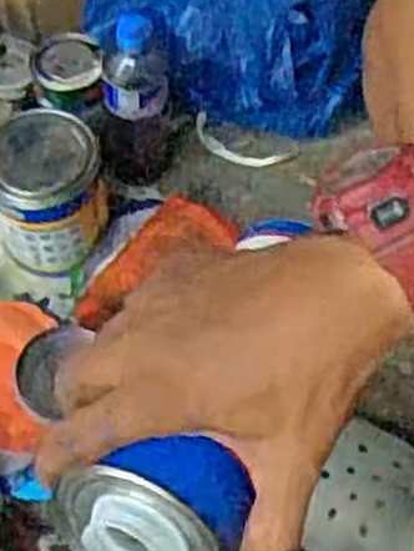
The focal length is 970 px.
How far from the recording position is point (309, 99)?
931mm

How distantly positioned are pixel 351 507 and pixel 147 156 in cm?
41.6

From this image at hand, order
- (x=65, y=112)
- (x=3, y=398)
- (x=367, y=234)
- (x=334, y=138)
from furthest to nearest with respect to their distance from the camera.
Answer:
1. (x=334, y=138)
2. (x=65, y=112)
3. (x=3, y=398)
4. (x=367, y=234)

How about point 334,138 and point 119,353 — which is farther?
point 334,138

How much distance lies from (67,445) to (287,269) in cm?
11.8

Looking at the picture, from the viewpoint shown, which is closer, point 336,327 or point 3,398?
point 336,327

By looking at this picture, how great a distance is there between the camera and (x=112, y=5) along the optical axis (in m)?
0.92

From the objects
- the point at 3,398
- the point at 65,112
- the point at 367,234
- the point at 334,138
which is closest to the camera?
the point at 367,234

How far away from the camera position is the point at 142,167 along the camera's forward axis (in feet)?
3.24

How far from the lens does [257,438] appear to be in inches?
15.79

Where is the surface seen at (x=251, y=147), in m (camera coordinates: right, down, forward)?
(0.046, -0.132, 0.993)

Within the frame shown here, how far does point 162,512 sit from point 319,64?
0.59 m

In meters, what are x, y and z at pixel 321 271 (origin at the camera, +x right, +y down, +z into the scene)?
(0.046, -0.002, 0.393)

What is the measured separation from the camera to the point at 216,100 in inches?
36.50

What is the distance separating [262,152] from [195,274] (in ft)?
1.96

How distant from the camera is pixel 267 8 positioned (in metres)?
0.88

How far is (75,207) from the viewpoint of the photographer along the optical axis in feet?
2.74

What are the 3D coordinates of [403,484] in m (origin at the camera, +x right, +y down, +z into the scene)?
(0.151, 0.160, 0.761)

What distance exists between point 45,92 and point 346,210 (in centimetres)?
56.4

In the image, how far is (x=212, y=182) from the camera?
1.00 meters

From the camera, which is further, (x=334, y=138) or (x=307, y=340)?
(x=334, y=138)

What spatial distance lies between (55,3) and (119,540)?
0.67 metres

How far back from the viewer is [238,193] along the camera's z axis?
3.271 ft
